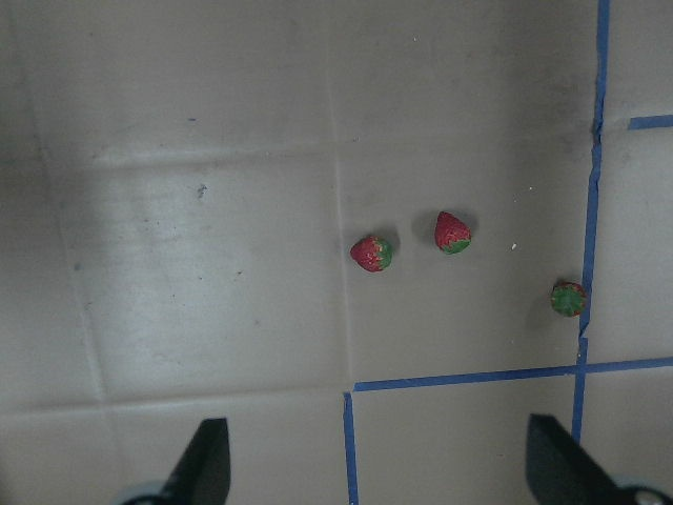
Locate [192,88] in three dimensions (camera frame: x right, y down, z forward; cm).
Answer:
(-12.3, -13.8, 41.1)

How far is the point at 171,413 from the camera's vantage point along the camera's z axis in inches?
19.41

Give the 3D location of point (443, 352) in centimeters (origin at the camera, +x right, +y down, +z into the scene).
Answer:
(10.3, 9.9, 48.3)

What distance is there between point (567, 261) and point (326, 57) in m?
0.288

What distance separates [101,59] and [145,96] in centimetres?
4.5

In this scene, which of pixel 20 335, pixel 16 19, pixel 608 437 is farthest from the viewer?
pixel 608 437

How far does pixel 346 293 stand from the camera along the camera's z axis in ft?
1.522

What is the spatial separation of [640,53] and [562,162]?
0.356 feet

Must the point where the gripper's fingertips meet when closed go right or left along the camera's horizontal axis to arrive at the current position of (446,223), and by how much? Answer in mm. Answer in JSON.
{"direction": "right", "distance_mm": 83}

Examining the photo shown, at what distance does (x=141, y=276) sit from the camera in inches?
17.86

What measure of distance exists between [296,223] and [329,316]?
0.314 feet

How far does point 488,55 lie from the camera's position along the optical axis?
0.410 m

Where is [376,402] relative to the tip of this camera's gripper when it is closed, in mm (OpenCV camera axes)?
(27, 94, 335)

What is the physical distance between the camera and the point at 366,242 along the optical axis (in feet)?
1.424

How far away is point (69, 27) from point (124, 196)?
141 millimetres

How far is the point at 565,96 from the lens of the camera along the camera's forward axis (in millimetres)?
420

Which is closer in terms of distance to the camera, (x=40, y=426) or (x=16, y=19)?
(x=16, y=19)

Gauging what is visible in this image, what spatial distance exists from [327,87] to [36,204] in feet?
0.910

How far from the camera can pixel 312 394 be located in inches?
19.33

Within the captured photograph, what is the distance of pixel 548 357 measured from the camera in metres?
0.487

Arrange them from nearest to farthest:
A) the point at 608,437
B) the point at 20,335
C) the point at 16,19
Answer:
the point at 16,19 → the point at 20,335 → the point at 608,437

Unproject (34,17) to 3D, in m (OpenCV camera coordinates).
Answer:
(-0.247, -0.191, 0.393)

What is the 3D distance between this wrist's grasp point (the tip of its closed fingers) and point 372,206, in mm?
300

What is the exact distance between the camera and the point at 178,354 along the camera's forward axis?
0.475 meters

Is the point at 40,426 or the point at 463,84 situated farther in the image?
the point at 40,426

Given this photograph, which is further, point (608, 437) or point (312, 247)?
point (608, 437)

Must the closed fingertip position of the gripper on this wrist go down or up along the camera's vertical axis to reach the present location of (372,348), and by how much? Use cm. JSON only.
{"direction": "down", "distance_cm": 3.7}
